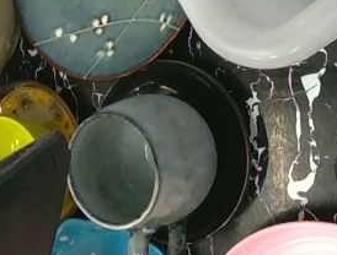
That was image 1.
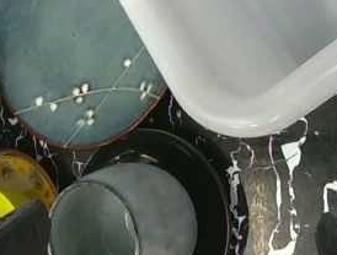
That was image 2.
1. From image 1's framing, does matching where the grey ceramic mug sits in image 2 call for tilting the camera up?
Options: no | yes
yes
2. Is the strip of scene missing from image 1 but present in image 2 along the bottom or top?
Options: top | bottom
top
